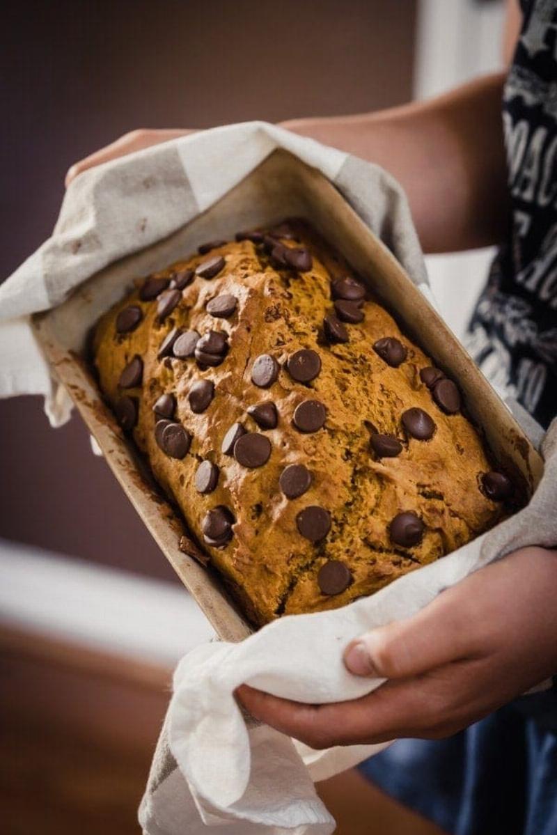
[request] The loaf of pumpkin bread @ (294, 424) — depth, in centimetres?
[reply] 48.3 cm.
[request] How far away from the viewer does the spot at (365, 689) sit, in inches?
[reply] 17.9 in.
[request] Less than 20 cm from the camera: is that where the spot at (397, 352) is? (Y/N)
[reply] N.
